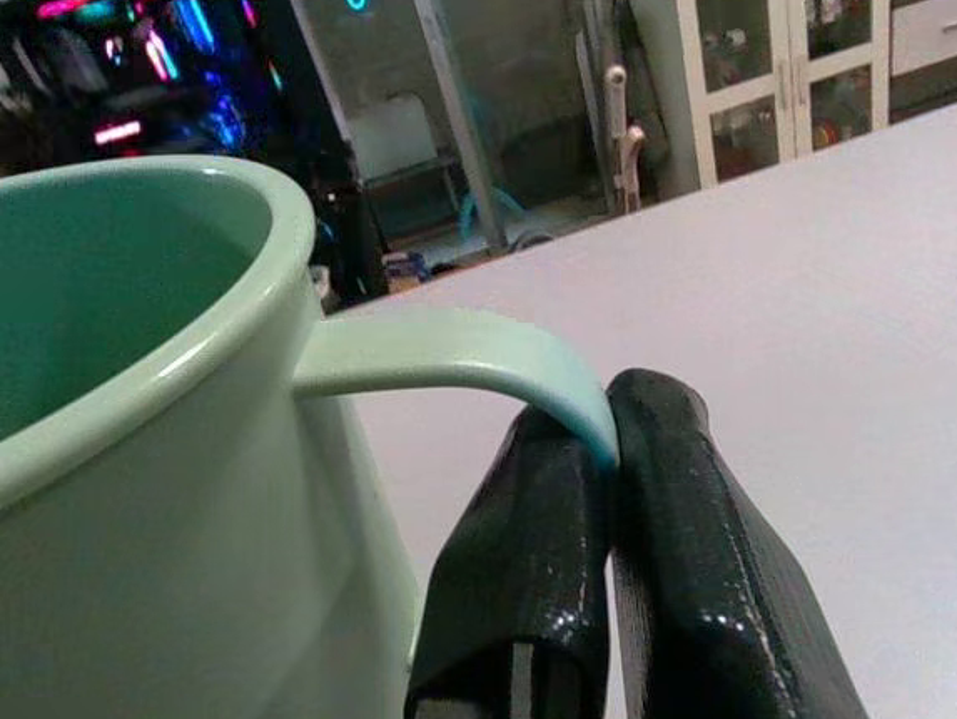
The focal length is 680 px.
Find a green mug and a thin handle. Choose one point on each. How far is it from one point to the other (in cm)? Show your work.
Green mug: pixel (151, 448), depth ~ 6.5 cm
Thin handle: pixel (450, 365), depth ~ 7.7 cm
Offset across the image ~ 2.8 cm
Depth offset = 7.7 - 6.5 = 1.2 cm
Straight-line distance = sqrt(offset across the image**2 + depth offset**2) = sqrt(2.8**2 + 1.2**2) = 3.0 cm
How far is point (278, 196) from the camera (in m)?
0.098
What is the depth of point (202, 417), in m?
0.069
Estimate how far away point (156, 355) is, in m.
0.066
